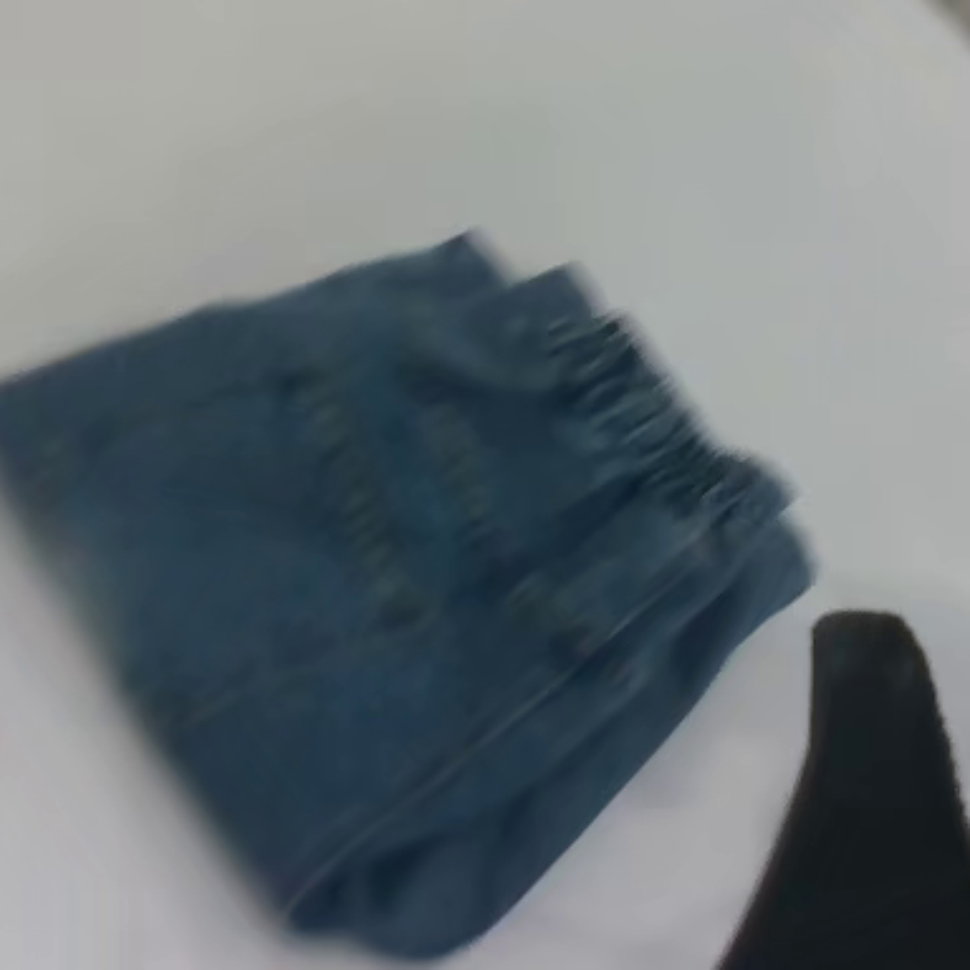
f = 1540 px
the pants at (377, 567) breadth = 0.26 m
